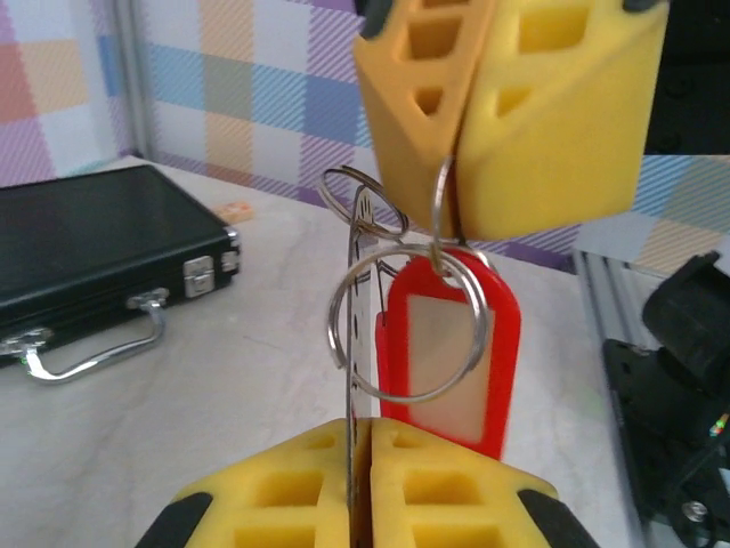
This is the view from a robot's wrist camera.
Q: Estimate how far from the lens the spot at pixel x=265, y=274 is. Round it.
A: ~50 centimetres
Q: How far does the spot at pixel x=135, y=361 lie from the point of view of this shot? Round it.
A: ~38 centimetres
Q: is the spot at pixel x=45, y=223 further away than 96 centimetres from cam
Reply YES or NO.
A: NO
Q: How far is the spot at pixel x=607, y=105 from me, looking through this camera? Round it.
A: ~6 centimetres
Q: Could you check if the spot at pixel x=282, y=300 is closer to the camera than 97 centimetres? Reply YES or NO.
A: YES
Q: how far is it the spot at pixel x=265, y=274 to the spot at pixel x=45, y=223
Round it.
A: ~21 centimetres
